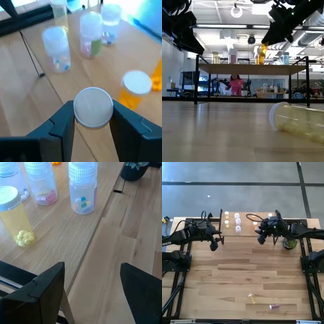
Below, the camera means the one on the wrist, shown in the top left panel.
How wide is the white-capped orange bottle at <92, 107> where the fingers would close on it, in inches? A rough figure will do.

1 inch.

